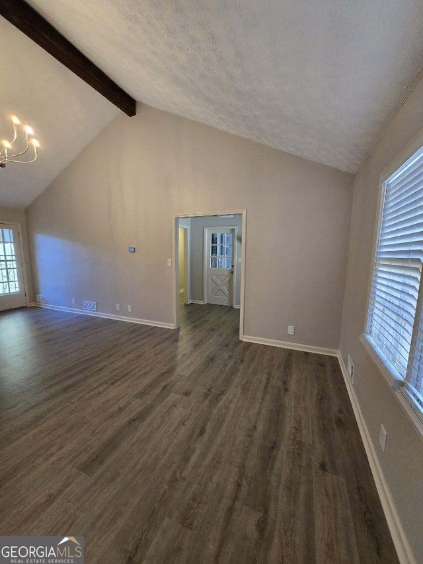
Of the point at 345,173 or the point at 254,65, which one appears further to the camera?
the point at 345,173

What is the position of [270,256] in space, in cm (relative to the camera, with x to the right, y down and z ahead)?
(86, -37, 330)

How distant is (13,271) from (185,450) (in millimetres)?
5978

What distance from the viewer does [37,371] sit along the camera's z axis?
8.80 ft

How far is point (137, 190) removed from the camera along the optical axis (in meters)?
4.01

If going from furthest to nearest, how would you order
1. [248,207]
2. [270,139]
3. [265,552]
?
[248,207], [270,139], [265,552]

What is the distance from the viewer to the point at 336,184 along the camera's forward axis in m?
2.88

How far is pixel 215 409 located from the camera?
2.05 meters

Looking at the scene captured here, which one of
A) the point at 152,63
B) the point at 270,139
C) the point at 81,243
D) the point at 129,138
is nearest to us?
the point at 152,63

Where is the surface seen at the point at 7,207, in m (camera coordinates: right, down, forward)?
(-4.58, -1.67, 5.08)

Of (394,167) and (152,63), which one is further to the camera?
(152,63)

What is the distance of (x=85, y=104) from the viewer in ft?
11.9

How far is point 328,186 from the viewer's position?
2.91 meters

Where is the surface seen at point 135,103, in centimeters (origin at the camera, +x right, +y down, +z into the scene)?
(-127, -301, 381)

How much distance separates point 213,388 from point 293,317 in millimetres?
1605

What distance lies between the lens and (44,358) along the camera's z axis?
2.99 metres

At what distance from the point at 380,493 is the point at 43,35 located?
16.5 ft

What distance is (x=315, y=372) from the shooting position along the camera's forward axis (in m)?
2.71

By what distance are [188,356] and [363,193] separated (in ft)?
9.23

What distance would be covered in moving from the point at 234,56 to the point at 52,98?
11.1ft

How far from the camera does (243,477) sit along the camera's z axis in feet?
4.73

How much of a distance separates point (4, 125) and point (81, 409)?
164 inches

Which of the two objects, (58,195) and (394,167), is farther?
(58,195)
